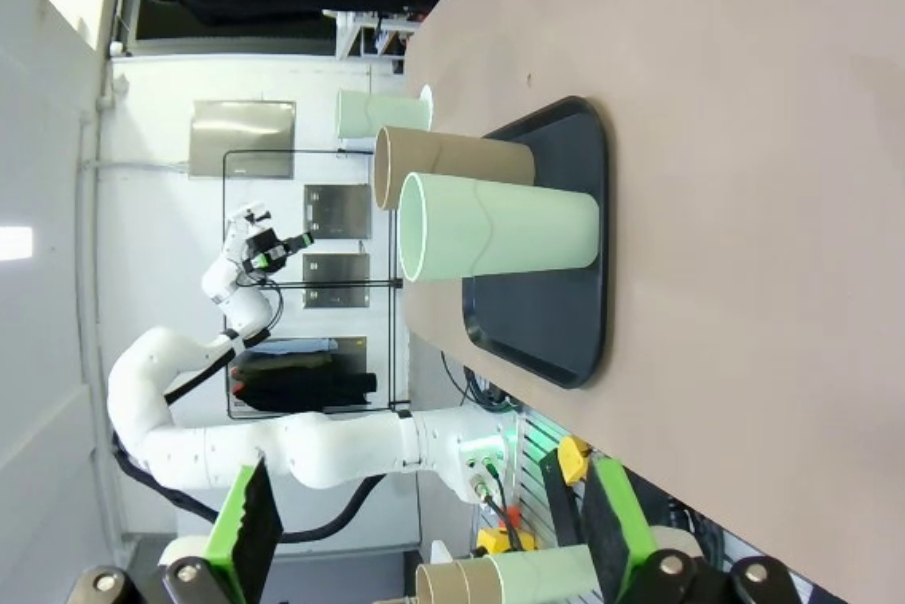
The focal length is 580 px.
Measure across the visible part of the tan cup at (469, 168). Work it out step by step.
Actual span ≈ 16.8 cm
Edge pixels: (375, 168), (534, 168)
Span in pixels = 534 - 375 = 159 px
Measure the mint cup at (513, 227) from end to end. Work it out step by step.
Actual span ≈ 17.1 cm
Edge pixels: (399, 227), (599, 227)
Span in pixels = 599 - 399 = 200 px
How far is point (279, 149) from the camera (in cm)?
416.4
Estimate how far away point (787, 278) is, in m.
0.28
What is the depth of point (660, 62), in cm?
37.3
